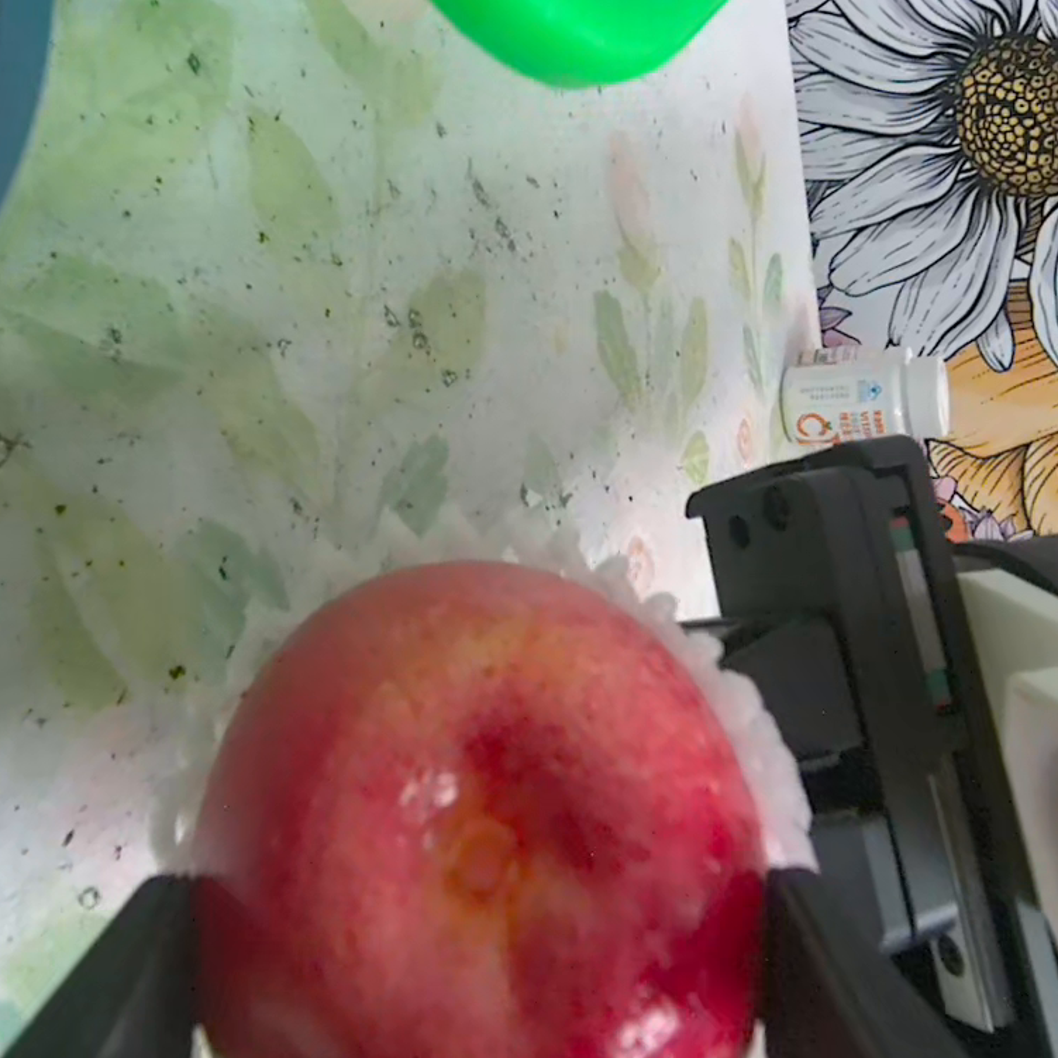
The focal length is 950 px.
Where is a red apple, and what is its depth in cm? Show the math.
Pixel: (483, 824)
Endpoints: (197, 898), (761, 912)
Apparent span = √((761 − 197)² + (912 − 898)²) = 564 px
Physical span ≈ 4.8 cm
Distance from the camera = focal length × physical span ÷ apparent span = 950 × 4.8 ÷ 564 = 8.1 cm
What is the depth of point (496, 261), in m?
0.276
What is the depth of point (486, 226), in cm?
27.3
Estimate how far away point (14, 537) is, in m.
0.146
